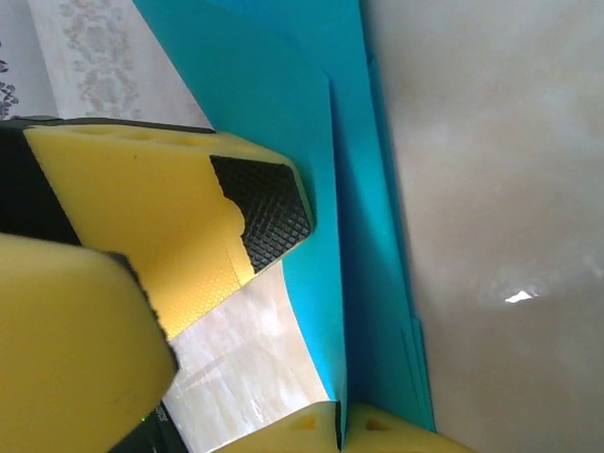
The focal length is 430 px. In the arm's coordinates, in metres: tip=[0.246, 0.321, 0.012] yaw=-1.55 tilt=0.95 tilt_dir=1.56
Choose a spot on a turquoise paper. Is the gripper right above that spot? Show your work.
Turquoise paper: at (308, 129)
Going straight down, the gripper lands at: (363, 415)
Gap right in the image ≈ -0.011 m
Gap up in the image ≈ 0.061 m
Image right, in the arm's axes = (cos(yaw), sin(yaw)) = (cos(-1.55), sin(-1.55)) = (0.021, -1.000)
Image up, in the arm's axes = (-sin(yaw), cos(yaw)) = (1.000, 0.021)
Move = gap right × image right + gap up × image up = -0.011 × (0.021, -1.000) + 0.061 × (1.000, 0.021) = (0.061, 0.012) m
New position = tip + move = (0.246, 0.321) + (0.061, 0.012) = (0.307, 0.333) m
Distance to move = √(0.061² + 0.012²) = 0.062 m
Lined up (within 0.02 m)? 0.062 ≥ 0.02, so no
